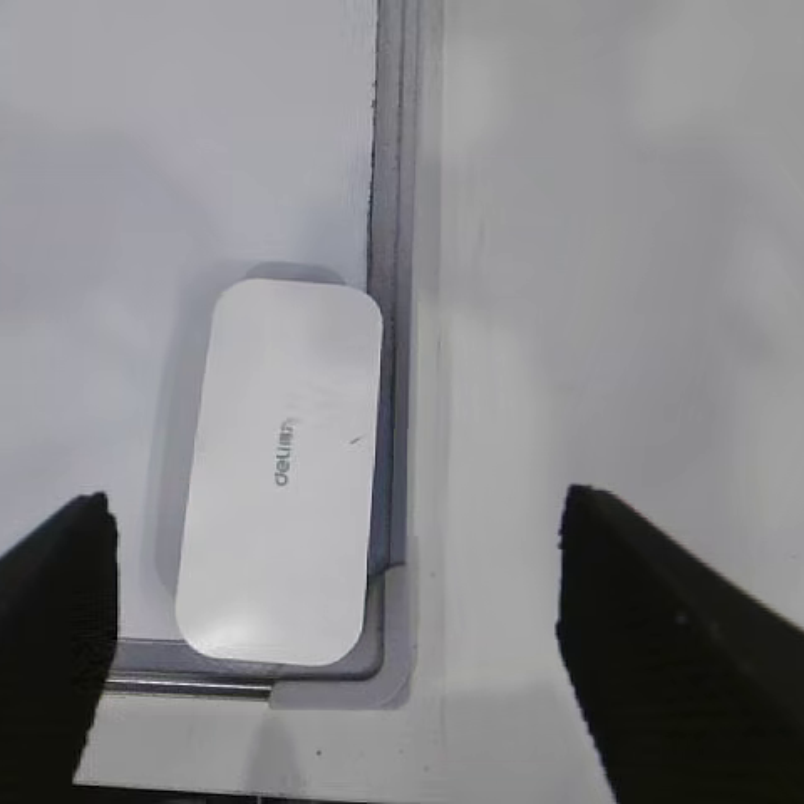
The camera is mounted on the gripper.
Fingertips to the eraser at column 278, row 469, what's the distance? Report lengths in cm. 15.7 cm
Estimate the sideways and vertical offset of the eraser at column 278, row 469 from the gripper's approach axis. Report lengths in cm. 1.7 cm left, 7.2 cm down
